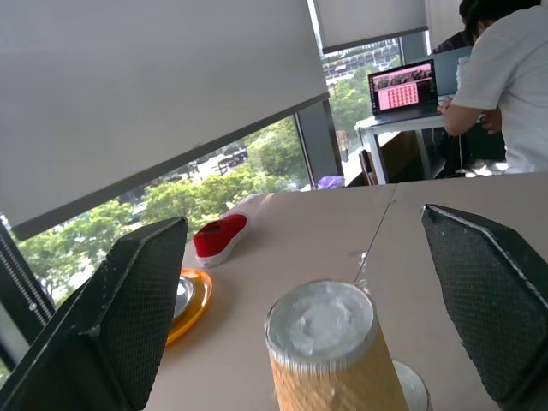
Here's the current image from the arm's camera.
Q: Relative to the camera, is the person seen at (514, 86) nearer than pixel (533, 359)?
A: no
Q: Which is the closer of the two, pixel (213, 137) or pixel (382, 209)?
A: pixel (382, 209)
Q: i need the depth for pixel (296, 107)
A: about 131.3 cm
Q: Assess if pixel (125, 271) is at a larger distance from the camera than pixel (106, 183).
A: no
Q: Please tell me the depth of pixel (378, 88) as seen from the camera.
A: about 165.9 cm
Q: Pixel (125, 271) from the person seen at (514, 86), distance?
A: about 111.3 cm
